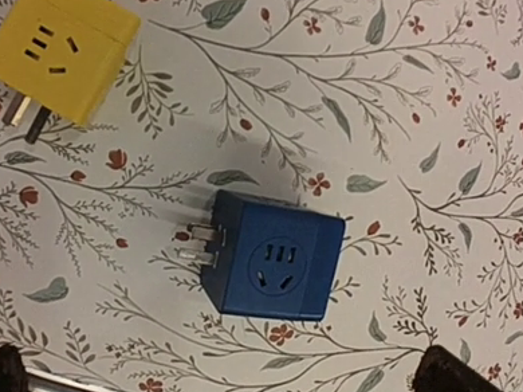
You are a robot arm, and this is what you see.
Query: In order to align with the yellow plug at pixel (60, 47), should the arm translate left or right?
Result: My answer: left.
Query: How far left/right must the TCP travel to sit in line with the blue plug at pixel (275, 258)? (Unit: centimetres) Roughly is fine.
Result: 3 cm to the right to line up with the blue plug at pixel (275, 258).
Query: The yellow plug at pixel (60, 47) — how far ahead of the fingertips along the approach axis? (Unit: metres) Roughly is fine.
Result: 0.14 m ahead.
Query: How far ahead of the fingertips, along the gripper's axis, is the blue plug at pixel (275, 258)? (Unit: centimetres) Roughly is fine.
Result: 12 cm forward.
